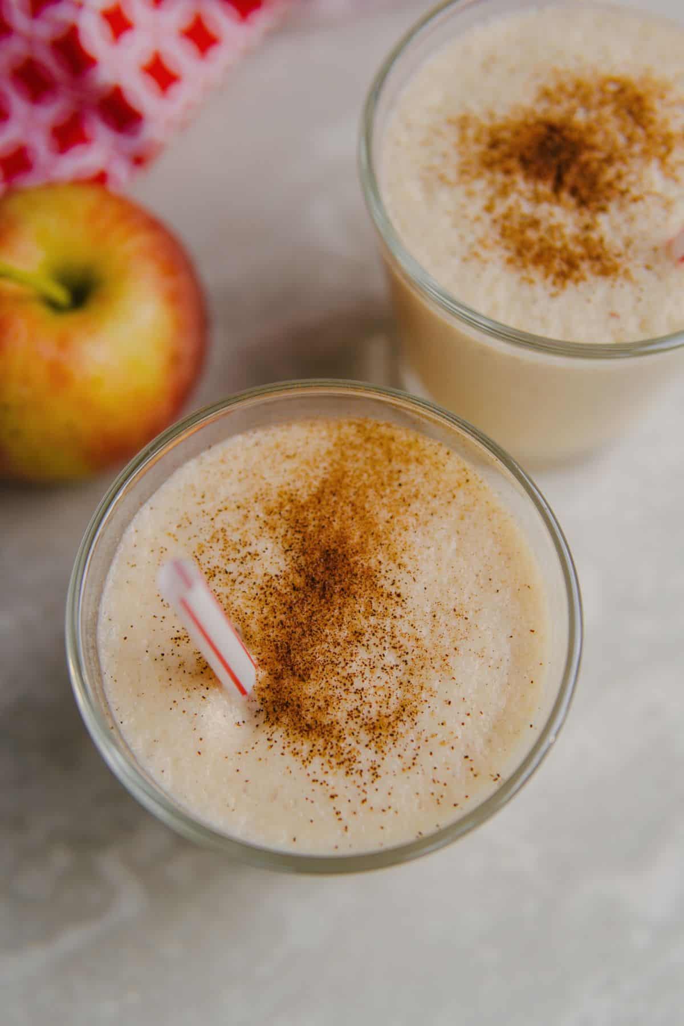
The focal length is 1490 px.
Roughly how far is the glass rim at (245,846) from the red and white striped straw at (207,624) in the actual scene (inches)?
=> 1.5
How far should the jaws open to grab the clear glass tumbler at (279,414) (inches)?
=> 3.3
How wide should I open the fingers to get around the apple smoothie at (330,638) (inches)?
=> 3.0
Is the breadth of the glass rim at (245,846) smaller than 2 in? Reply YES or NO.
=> NO
